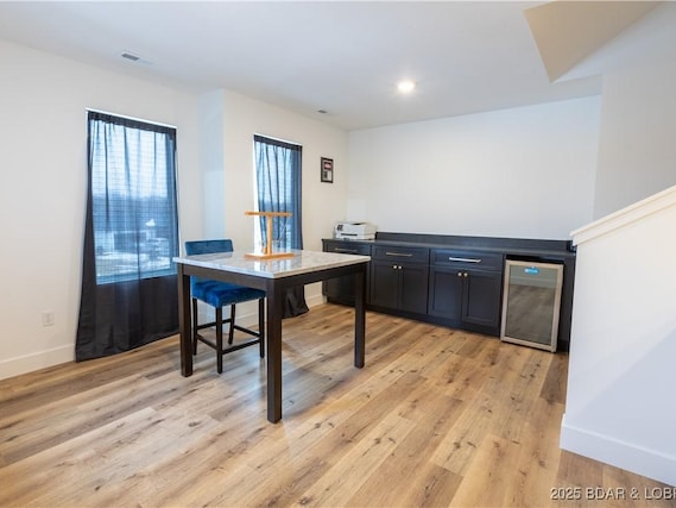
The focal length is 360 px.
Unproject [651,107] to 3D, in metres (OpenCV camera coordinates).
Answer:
(2.36, -1.10, 2.69)

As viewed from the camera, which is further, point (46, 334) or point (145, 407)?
point (46, 334)

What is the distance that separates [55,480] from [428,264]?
10.8ft

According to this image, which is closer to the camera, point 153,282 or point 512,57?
point 512,57

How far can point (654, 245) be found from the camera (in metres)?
1.60

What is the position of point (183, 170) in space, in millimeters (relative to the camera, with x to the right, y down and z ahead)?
(-1489, -802, 3464)

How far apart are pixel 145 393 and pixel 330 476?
1429mm

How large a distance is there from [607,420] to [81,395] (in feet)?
9.96

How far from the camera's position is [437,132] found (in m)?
4.27

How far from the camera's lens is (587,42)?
100 inches

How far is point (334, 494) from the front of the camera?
154cm

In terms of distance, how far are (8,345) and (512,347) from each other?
158 inches

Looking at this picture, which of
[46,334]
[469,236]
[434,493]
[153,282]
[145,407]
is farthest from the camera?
[469,236]

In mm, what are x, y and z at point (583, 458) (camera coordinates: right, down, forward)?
(1222, 1016, 1776)

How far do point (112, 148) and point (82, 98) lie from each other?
40 cm

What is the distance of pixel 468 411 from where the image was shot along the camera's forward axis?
2199mm

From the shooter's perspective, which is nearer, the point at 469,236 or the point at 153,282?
the point at 153,282

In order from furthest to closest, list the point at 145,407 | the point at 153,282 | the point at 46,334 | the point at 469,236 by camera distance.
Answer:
the point at 469,236, the point at 153,282, the point at 46,334, the point at 145,407

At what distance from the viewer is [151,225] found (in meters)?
3.21

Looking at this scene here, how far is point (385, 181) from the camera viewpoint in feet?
15.5

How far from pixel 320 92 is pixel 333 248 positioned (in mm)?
1894

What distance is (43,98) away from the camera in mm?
2595

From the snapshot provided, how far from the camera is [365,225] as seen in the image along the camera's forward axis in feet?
14.9
